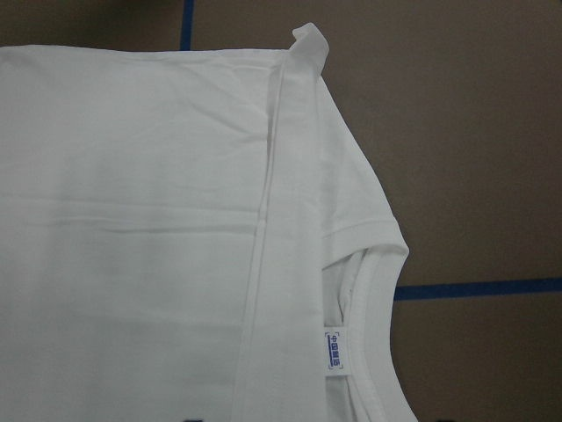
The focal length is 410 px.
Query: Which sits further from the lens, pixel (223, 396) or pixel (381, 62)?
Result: Pixel (381, 62), by depth.
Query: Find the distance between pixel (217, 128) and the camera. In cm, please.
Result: The depth is 34.4 cm.
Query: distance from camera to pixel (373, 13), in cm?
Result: Somewhere near 41.7 cm.
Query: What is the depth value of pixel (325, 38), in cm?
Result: I'd say 39.7 cm.
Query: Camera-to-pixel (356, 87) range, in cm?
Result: It's 36.9 cm away.
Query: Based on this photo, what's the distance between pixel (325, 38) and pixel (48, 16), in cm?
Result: Close to 27.8 cm.
